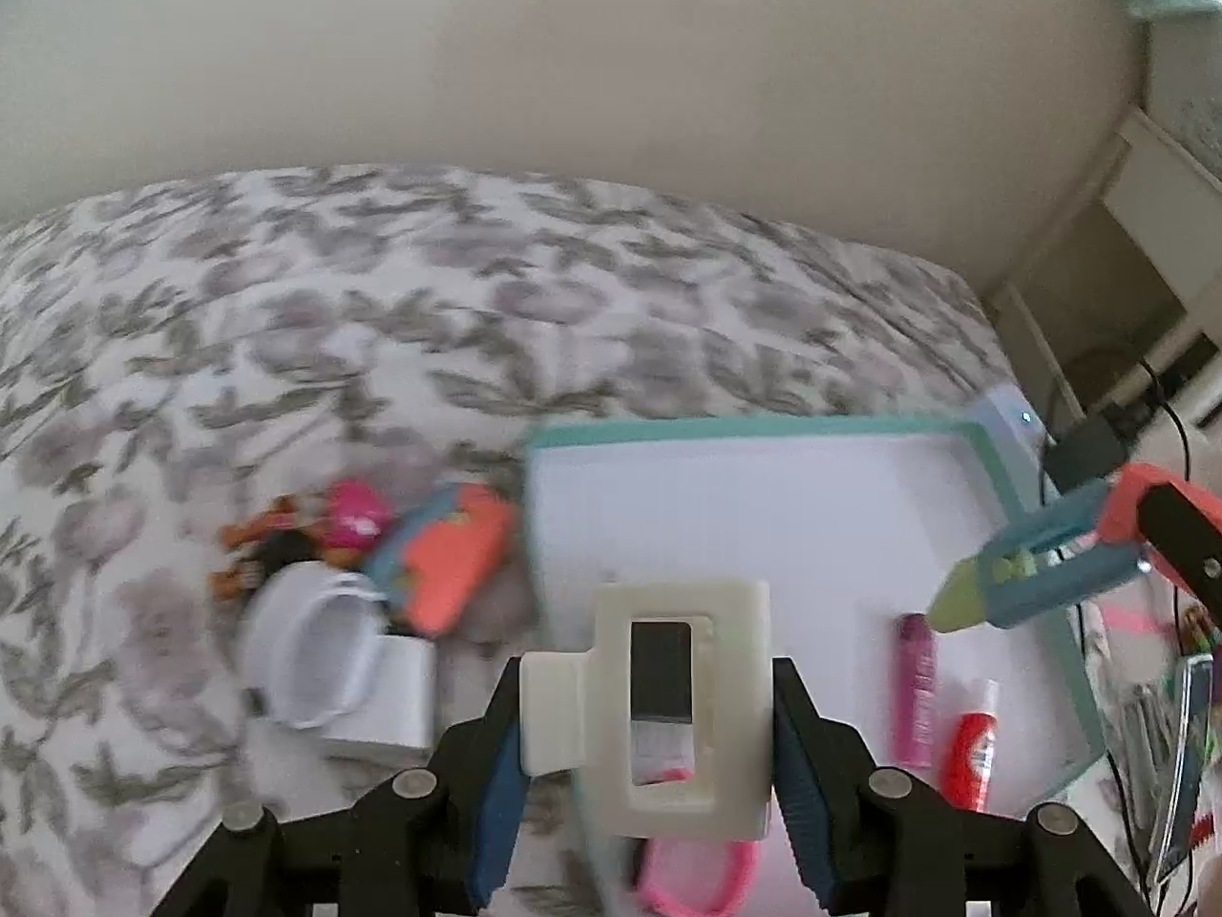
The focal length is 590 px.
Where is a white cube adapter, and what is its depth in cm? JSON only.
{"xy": [576, 696], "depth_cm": 10.6}
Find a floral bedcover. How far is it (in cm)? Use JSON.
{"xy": [257, 348], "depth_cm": 27.0}
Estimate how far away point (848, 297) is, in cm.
41.7
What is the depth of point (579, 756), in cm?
10.4
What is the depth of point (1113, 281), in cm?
44.2
